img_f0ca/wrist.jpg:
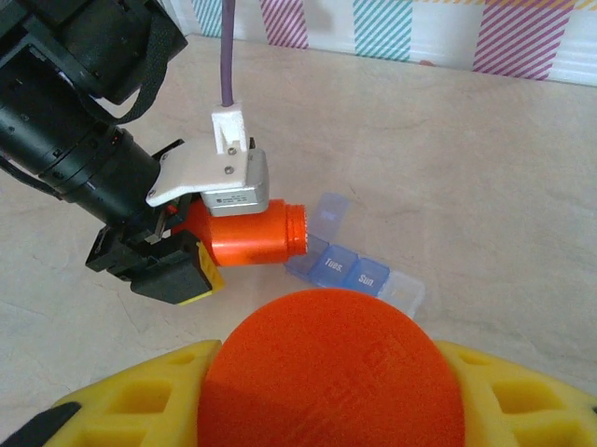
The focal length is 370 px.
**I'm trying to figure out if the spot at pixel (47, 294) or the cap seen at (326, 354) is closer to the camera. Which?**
cap seen at (326, 354)

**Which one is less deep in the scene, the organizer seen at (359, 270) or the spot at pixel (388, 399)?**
spot at pixel (388, 399)

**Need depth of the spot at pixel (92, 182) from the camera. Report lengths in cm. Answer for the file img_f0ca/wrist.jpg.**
21.7

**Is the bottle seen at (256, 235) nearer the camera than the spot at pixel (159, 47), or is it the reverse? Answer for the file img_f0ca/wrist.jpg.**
spot at pixel (159, 47)

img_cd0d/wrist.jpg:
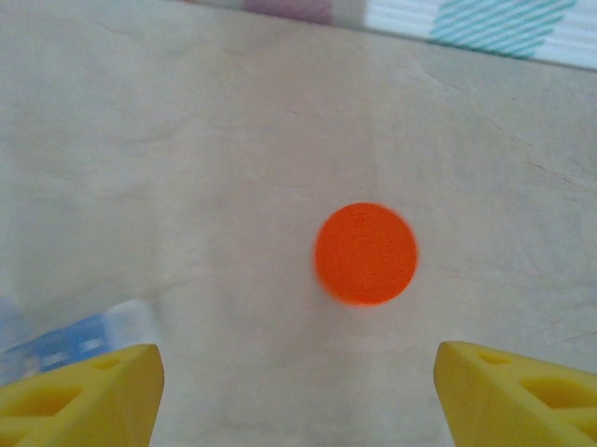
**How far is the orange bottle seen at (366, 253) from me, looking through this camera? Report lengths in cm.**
17.8

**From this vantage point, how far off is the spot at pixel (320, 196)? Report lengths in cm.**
30.2

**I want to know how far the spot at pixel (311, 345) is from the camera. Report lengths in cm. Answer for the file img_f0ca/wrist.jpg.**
6.9

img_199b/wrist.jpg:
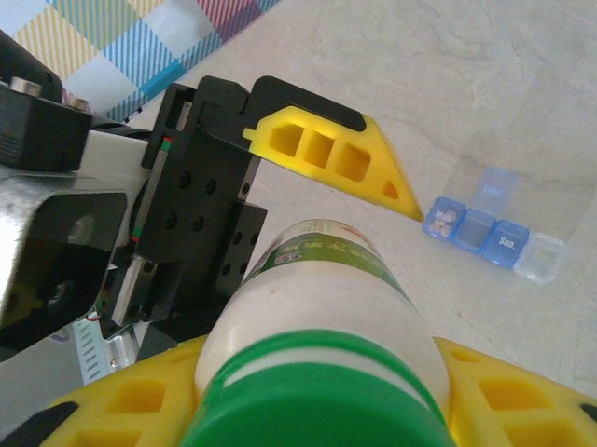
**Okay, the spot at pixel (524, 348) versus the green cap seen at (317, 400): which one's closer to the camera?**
green cap seen at (317, 400)

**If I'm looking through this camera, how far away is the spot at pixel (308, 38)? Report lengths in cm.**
53.4

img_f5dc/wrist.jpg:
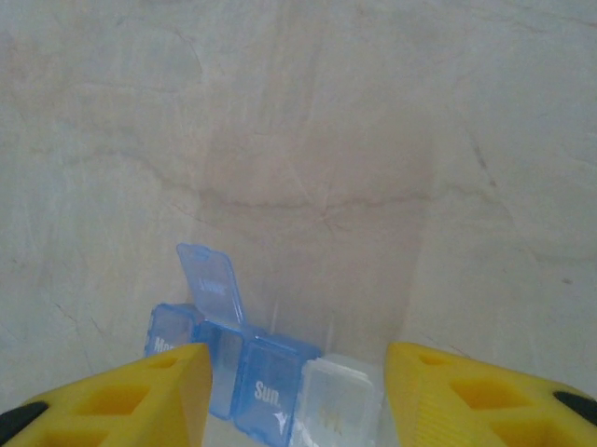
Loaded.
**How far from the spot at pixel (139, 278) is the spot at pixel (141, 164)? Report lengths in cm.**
7.2

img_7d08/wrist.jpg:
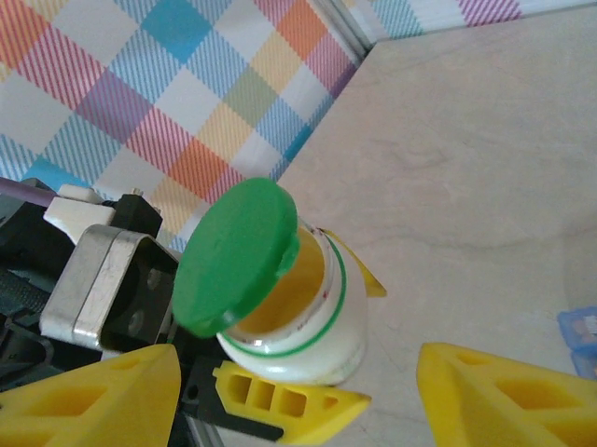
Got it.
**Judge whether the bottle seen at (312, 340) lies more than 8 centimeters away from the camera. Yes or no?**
yes

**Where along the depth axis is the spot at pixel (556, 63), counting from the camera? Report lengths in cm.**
43.0

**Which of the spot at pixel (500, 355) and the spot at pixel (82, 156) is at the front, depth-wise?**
spot at pixel (500, 355)

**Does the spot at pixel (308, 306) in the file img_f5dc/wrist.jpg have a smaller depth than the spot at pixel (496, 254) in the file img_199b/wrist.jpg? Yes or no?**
yes

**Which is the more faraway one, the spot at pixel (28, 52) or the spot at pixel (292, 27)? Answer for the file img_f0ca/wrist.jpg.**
spot at pixel (292, 27)

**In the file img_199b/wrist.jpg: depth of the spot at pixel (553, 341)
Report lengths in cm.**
30.2

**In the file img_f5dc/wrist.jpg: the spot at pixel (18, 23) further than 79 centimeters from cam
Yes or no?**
no

